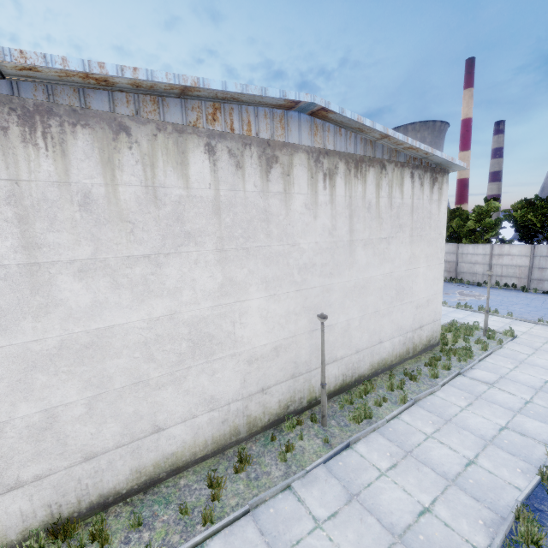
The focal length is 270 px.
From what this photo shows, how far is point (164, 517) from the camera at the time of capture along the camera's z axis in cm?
561

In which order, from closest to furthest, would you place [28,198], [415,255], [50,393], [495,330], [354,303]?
[28,198]
[50,393]
[354,303]
[415,255]
[495,330]

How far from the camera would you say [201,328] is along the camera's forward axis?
21.4 feet

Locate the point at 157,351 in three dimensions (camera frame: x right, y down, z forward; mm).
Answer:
(-2560, 1710, 6047)

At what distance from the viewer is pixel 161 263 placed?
19.3 ft

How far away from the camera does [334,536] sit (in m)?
5.13

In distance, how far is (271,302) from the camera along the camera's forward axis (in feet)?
24.8

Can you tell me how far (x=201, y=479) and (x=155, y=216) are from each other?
20.1 ft

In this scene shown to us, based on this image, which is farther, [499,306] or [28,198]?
[499,306]

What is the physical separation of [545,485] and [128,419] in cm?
890

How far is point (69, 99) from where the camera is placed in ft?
15.7

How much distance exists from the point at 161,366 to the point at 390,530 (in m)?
5.55

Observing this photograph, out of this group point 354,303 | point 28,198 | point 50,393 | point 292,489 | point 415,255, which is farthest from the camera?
point 415,255

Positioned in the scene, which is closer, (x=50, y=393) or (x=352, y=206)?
(x=50, y=393)

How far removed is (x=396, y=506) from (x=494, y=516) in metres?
1.81

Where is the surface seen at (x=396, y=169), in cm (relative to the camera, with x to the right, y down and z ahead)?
(445, -376, 991)

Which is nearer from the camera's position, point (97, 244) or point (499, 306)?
point (97, 244)

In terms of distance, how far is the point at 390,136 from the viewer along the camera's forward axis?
8.70 m

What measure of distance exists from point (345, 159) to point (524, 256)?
23683 millimetres

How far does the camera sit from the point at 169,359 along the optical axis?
621cm

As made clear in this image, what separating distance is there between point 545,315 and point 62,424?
2334 cm

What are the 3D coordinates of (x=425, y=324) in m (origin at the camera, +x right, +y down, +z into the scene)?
(6.76, 2.27, 12.19)

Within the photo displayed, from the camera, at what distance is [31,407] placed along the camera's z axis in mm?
4945
